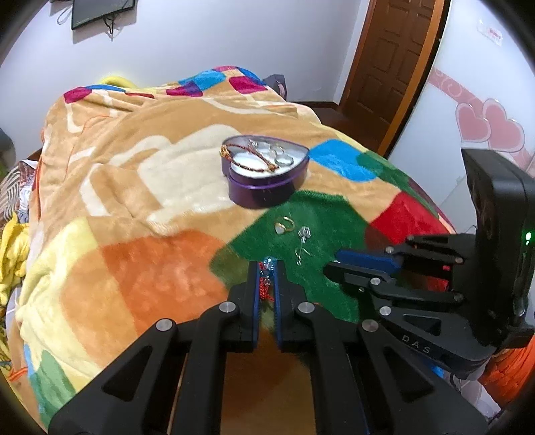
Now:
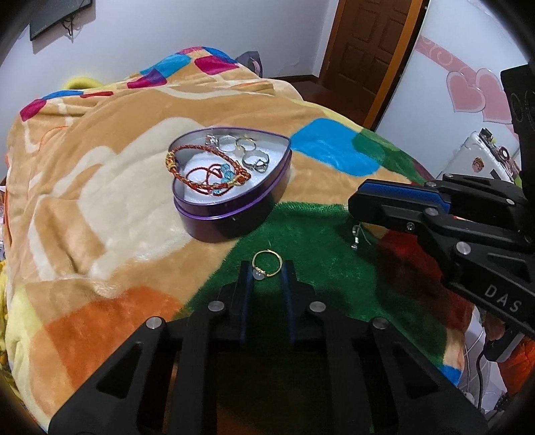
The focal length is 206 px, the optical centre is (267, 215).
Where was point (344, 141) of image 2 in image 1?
[350, 157]
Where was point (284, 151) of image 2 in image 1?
[304, 156]
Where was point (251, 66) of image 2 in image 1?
[277, 89]
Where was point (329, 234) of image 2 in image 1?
[331, 213]
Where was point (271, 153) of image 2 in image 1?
[294, 157]
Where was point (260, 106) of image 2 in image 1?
[286, 125]
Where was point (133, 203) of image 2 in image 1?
[187, 179]
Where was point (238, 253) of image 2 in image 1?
[267, 217]
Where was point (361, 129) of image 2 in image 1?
[366, 150]
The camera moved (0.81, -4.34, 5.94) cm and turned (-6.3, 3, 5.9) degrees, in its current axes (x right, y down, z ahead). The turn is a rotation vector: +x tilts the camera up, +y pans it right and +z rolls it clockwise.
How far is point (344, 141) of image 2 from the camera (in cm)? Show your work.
Match in image 1: (350, 157)
Lens distortion: too large to triangulate
Depth by eye ≈ 22.3 cm
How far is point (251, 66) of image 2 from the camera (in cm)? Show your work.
Match in image 1: (277, 89)
Lens distortion: too large to triangulate
Depth by eye ≈ 108.5 cm
